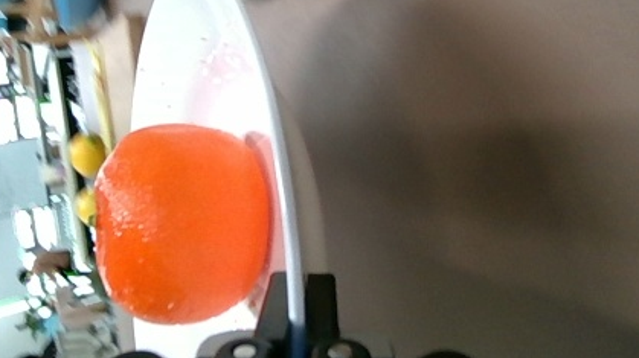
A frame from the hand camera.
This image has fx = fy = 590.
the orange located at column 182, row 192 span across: 56 millimetres
